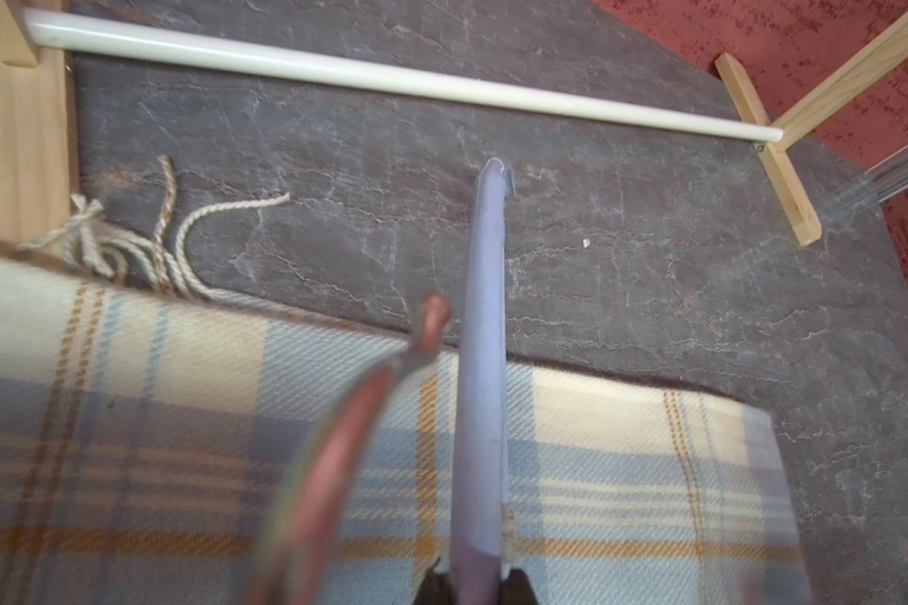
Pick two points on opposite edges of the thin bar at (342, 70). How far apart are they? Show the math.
Real span ≈ 57.4 cm
Edges: (27, 25), (782, 133)
Span in the image = √((782 - 27)² + (133 - 25)²) = 763 px
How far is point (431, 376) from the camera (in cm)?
20.8
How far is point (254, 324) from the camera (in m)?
0.180
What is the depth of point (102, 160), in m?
0.201
